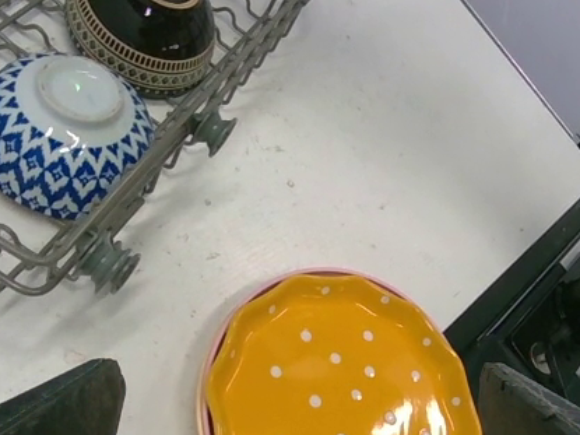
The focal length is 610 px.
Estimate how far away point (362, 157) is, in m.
0.550
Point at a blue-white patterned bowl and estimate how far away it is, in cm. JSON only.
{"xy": [62, 125], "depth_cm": 35.3}
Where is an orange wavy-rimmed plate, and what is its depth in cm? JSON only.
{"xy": [337, 390], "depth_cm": 40.4}
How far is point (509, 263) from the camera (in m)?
0.589
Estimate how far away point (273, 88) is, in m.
0.530
